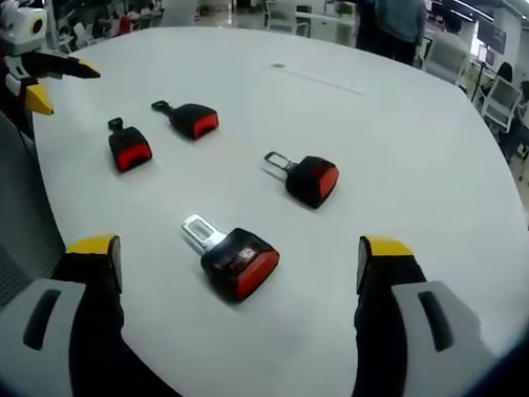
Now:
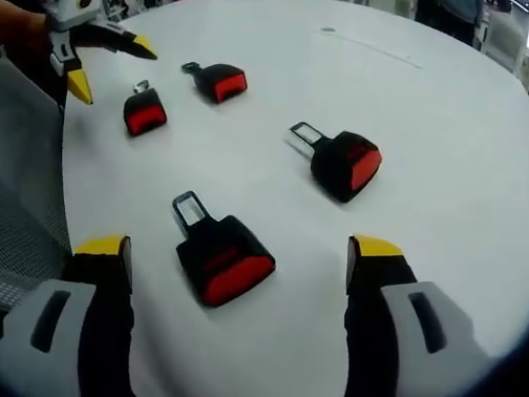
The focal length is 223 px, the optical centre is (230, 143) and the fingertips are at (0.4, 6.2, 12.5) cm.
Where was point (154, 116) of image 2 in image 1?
[141, 152]
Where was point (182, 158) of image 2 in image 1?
[172, 189]
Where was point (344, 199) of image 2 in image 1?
[315, 205]
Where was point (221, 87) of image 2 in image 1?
[199, 126]
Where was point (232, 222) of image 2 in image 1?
[240, 232]
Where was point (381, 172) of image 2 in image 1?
[340, 184]
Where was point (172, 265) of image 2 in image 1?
[194, 277]
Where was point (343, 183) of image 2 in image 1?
[314, 194]
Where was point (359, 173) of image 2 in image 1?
[324, 186]
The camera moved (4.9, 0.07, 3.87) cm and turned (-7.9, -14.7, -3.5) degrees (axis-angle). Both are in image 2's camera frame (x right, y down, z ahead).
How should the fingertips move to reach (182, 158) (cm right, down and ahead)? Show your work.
Match in image 1: (172, 189)
Lens distortion: small
With the camera's turn undone = (172, 189) rotated by (7.9, 14.7, 3.5) degrees = (229, 155)
Shift in x = 229 - 182 = 47 px
Pixels from centre = 229 - 230 = -1 px
Depth = (focal length * move right - pixels from centre * move ahead) / shift = (223 * 4.9 - (-1) * 3.87) / 47 = (1092.7 - (-3.87)) / 47 = 1096.57 / 47 = 23.3 cm
Right of the camera = (x - centre x) * depth / focal length = (182 - 230) * 23.3 / 223 = -5.0 cm
Down from the camera = (y - centre y) * depth / focal length = (158 - 143) * 23.3 / 223 = 1.6 cm
From the fingertips = (right, down, depth) - fingertips = (-5.0, 1.6, 23.3) - (0.4, 6.2, 12.5) = (-5.4, -4.6, 10.8) cm
Would the fingertips close on that exact spot? no
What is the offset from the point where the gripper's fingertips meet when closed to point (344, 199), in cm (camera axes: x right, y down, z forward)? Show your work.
Match in image 1: (315, 205)
Lens distortion: too large to triangulate
Depth by eye: about 15.3 cm
Right of the camera: about 8.9 cm
Down from the camera: about 4.3 cm
From the fingertips = (right, down, depth) - fingertips = (8.9, 4.3, 15.3) - (0.4, 6.2, 12.5) = (8.5, -1.9, 2.8) cm
Would the fingertips close on that exact spot? no
